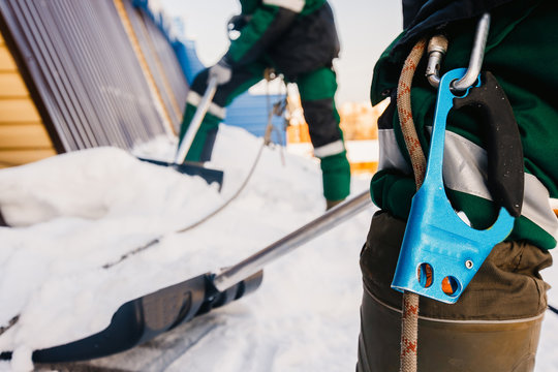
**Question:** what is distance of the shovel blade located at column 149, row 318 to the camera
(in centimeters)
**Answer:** Approximately 67.9 cm.

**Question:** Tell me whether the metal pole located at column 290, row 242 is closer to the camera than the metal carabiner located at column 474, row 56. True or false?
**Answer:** False.

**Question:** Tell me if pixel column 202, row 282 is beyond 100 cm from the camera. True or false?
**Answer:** False.

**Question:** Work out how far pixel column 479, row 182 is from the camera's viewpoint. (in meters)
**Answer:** Approximately 0.391 m.

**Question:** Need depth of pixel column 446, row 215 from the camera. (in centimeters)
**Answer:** Approximately 37.7 cm.

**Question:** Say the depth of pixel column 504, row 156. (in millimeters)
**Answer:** Approximately 377 mm.

